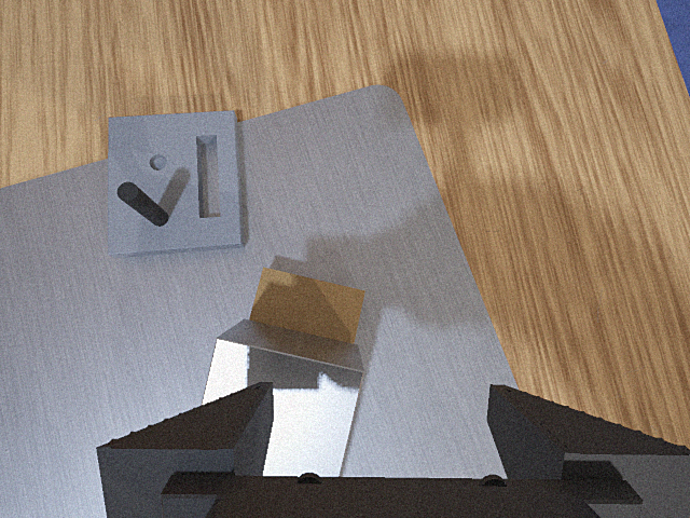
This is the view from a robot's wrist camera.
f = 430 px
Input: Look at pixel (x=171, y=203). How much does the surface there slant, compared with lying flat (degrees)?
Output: 0 deg
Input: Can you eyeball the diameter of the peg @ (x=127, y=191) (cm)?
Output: 1 cm
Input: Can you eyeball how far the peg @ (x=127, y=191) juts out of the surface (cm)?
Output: 4 cm
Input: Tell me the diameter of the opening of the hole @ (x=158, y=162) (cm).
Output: 1 cm
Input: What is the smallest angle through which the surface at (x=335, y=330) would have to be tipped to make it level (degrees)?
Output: 0 deg
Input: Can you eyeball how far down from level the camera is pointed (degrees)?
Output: 78 deg
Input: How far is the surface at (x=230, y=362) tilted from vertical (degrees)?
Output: 78 deg
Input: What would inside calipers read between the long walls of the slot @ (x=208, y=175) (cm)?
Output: 1 cm
